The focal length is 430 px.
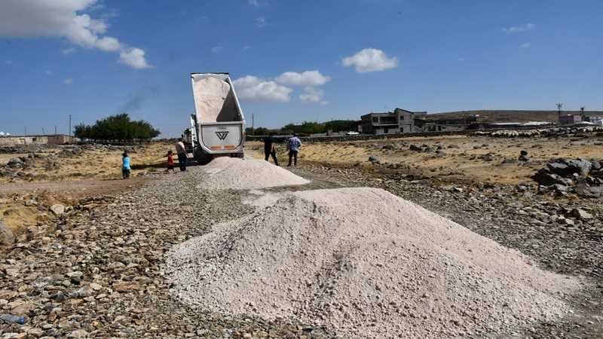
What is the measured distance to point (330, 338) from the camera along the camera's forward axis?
3.86 meters

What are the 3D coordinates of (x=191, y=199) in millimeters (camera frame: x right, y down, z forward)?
(-2725, 740, 10766)

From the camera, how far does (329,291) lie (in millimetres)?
4348

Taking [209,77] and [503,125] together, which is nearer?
[209,77]

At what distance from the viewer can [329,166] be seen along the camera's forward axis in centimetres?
2133

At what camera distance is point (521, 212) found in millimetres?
8609

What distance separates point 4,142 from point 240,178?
58888mm

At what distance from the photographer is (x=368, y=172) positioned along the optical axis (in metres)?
17.5

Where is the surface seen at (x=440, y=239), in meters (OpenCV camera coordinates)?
(1.70, 0.86, 5.29)

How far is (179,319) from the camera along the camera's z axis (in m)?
4.19

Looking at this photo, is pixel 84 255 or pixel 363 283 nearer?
pixel 363 283

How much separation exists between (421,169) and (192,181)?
933cm

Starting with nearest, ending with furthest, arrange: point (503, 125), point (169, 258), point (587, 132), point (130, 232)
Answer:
point (169, 258), point (130, 232), point (587, 132), point (503, 125)

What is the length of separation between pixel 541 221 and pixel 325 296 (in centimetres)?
545

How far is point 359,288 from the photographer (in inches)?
170

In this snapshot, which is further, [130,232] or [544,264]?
[130,232]

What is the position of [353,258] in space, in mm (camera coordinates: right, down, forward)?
(557, 963, 4672)

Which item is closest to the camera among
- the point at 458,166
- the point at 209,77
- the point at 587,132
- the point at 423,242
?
the point at 423,242

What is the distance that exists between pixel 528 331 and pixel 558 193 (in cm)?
762

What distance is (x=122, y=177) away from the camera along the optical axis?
55.7 feet

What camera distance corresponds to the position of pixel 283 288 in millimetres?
4574

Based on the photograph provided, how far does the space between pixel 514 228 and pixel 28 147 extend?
49966 millimetres

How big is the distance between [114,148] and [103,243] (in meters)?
42.3
